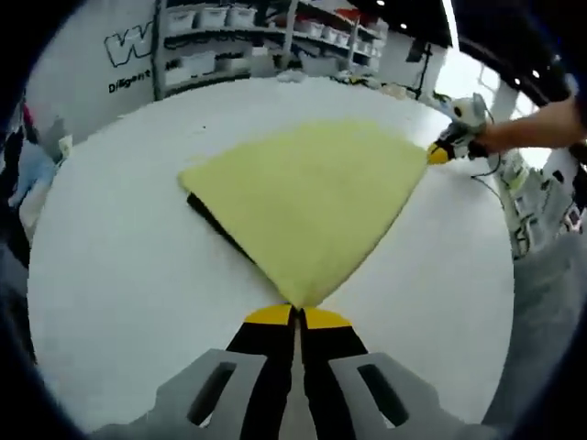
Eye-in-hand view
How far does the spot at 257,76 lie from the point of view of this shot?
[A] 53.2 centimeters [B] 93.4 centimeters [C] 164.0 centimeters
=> C
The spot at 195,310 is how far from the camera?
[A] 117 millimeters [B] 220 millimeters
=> A
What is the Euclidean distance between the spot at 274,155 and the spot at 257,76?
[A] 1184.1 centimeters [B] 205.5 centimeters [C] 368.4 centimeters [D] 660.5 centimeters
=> B
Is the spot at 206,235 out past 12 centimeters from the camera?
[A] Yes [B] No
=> A
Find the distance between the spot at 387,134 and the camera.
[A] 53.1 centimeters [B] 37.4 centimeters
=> B
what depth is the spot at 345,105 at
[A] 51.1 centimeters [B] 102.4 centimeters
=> A
